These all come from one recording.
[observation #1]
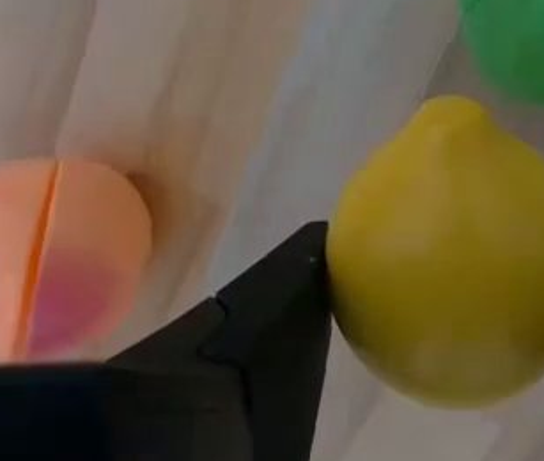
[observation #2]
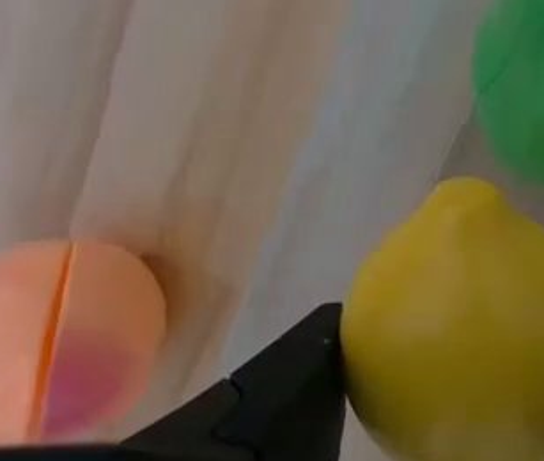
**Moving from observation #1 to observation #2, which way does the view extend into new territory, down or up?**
up

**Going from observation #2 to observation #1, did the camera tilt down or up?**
down

